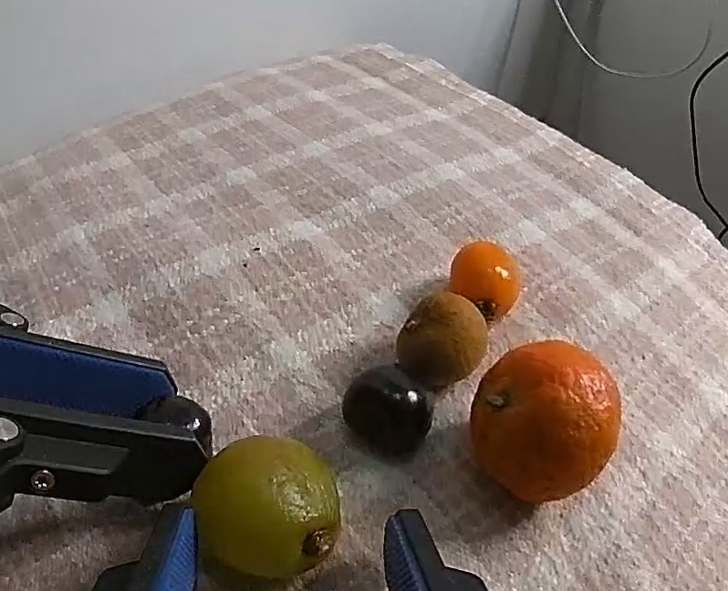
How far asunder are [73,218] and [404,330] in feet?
0.490

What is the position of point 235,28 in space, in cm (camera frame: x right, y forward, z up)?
(-7.6, 33.0, 17.6)

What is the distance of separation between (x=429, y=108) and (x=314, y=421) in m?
0.205

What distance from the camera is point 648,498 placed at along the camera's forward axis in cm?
14.0

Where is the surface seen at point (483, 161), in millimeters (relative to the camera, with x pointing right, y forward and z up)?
(57, 259, 64)

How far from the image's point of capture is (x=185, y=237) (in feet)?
0.675

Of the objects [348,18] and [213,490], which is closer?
[213,490]

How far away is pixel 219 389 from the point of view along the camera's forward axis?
15.9 centimetres

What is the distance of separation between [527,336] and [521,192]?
0.087m

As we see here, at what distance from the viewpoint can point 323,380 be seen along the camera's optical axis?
0.165m

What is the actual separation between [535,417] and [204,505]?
7.7 centimetres

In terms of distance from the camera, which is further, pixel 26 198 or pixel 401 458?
pixel 26 198

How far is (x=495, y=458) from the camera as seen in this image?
0.130 metres

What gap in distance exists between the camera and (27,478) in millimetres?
88

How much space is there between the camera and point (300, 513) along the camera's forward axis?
0.110 metres

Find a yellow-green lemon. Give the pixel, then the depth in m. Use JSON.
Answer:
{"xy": [266, 505], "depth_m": 0.109}

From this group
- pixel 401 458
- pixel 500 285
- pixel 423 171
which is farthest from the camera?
pixel 423 171

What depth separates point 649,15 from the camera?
44.4 cm
